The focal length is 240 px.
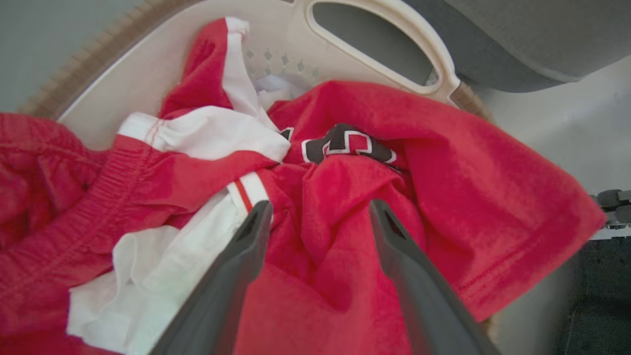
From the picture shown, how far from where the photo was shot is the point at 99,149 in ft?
0.440

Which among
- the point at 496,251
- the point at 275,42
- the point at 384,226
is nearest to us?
the point at 384,226

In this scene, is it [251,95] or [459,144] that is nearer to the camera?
[459,144]

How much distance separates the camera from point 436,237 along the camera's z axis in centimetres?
13.4

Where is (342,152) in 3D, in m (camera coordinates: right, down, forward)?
(0.017, -0.023, 0.150)

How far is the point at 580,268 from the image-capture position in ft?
1.097

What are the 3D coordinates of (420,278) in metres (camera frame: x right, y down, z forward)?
(0.030, 0.026, 0.068)

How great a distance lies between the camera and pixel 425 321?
6.1 cm

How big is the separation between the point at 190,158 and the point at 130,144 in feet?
0.099

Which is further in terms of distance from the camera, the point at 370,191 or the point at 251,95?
the point at 251,95

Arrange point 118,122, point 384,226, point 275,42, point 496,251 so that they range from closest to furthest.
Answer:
point 384,226 → point 496,251 → point 118,122 → point 275,42

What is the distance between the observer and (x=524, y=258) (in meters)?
0.109

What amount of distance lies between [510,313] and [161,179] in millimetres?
426

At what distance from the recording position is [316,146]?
151 mm

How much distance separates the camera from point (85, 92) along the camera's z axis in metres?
0.114

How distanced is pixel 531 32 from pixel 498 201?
225 mm

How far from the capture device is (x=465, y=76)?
12.49 inches

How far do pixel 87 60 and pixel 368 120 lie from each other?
14.9cm

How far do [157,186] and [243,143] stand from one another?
51mm

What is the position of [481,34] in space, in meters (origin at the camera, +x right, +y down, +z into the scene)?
(0.178, -0.166, 0.248)

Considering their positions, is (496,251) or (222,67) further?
(222,67)

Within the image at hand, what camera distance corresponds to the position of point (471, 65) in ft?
0.951

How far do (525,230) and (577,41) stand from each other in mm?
234
